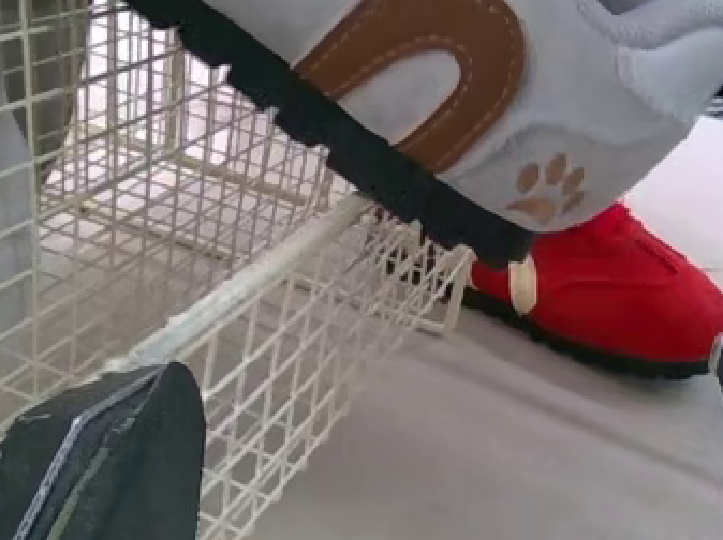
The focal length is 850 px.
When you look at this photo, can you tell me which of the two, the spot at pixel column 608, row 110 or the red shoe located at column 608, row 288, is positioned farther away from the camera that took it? red shoe located at column 608, row 288
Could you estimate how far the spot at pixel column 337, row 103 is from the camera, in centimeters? 16.8
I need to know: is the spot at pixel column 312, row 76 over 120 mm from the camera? Yes
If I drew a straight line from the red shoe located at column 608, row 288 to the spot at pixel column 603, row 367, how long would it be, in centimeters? 3.2
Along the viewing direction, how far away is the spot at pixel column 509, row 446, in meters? 0.281
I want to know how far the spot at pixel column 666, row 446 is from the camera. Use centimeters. 29.2
